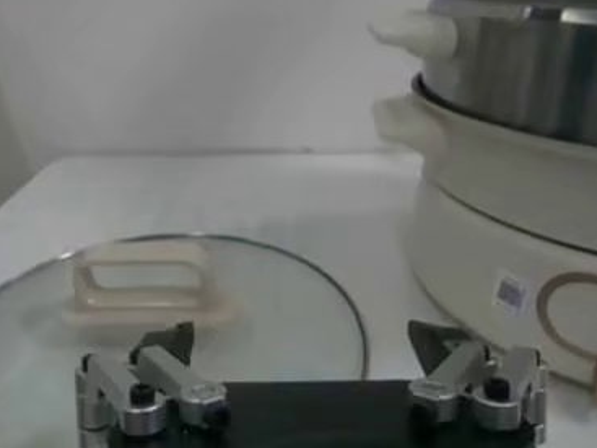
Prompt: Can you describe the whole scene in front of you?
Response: I see a white surface against a pale wall, with a round see-through lid lying on the left. On the right is a cream-coloured cooking pot with a shiny section stacked on top. My two gripper fingers are open at the bottom of the view and hold nothing.

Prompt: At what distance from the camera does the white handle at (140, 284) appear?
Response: Approx. 14 inches

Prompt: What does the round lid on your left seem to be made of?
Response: It seems to be made of clear glass, with a plastic-looking handle.

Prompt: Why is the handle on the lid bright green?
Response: It isn't green; it's cream or beige.

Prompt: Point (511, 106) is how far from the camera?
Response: Approx. 11 inches

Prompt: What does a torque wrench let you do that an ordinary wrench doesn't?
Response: It lets you tighten a bolt to a chosen torque.

